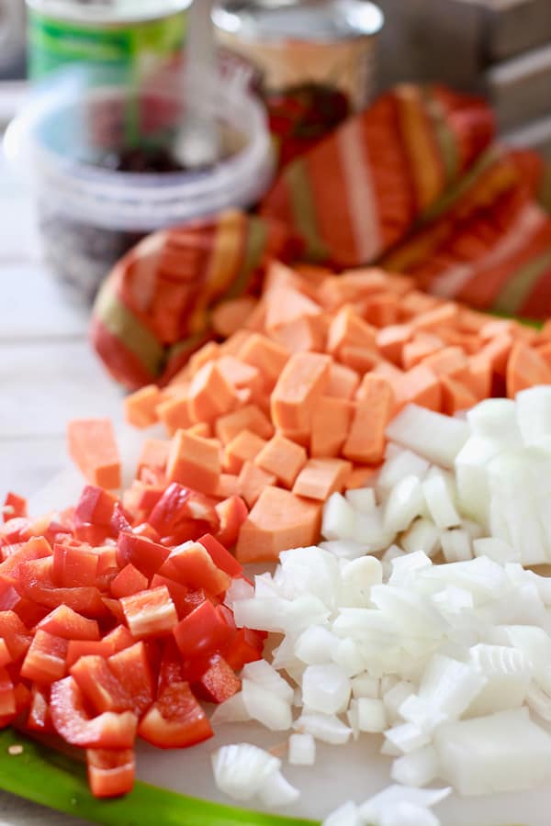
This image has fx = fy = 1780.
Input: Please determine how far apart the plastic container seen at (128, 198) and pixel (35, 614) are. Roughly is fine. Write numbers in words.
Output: Twenty-one centimetres.
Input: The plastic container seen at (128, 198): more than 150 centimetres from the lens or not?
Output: No.
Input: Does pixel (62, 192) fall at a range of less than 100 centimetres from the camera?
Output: Yes.
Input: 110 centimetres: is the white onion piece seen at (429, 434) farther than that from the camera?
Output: No.
